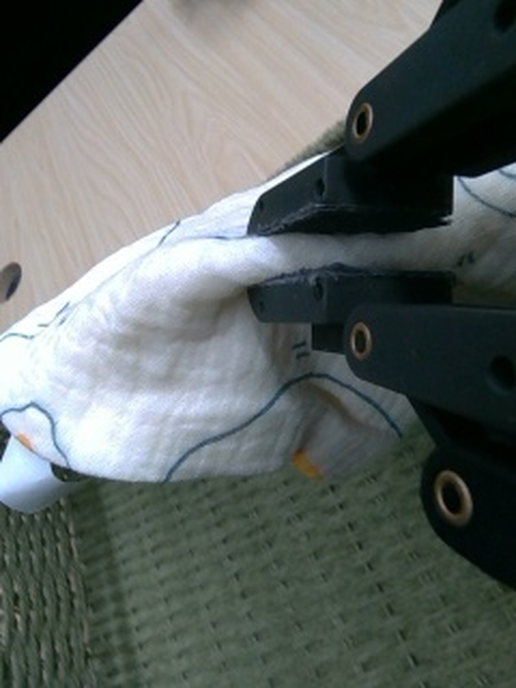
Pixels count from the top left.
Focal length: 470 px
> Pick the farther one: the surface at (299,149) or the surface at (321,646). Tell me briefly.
I think the surface at (299,149).
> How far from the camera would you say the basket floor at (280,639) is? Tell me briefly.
I'd estimate 264mm.
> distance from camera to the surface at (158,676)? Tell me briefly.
About 291mm.
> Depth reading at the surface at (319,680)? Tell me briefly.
Maybe 250mm.
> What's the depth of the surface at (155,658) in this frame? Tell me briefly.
It's roughly 295mm from the lens.
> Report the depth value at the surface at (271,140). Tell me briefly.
Roughly 378mm.
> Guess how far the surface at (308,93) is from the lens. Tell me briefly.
I'd estimate 374mm.
